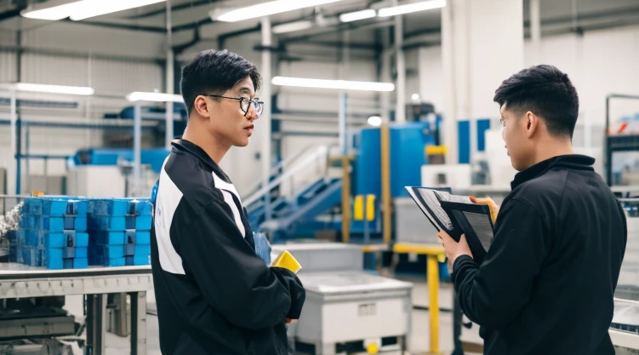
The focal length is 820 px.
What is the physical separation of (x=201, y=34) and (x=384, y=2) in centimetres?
647

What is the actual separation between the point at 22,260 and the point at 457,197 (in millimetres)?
2879

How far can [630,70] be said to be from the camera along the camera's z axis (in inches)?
605

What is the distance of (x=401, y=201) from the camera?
28.6ft

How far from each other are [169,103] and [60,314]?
3942 millimetres

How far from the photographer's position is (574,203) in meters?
2.01

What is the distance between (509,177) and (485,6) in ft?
6.37

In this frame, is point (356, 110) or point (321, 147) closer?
point (321, 147)

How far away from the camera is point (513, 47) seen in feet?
27.5

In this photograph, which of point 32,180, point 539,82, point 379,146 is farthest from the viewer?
point 379,146

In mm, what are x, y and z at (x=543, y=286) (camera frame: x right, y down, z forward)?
(554, 270, 2019)

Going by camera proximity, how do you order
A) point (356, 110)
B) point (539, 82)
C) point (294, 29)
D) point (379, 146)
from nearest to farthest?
point (539, 82)
point (379, 146)
point (294, 29)
point (356, 110)

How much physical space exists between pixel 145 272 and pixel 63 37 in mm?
3866

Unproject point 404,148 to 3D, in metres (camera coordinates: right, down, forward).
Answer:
(1.23, -0.42, 11.84)

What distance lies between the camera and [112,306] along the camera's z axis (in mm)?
4872

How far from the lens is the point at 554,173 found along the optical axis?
2.08 meters

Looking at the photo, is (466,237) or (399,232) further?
(399,232)

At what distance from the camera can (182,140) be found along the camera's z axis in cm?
223

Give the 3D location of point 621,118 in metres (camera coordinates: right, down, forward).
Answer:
(4.73, -0.92, 12.69)

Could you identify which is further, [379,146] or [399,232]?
[379,146]

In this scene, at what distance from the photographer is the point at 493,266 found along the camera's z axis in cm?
199

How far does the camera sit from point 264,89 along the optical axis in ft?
47.8

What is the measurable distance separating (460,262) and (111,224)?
2.47m
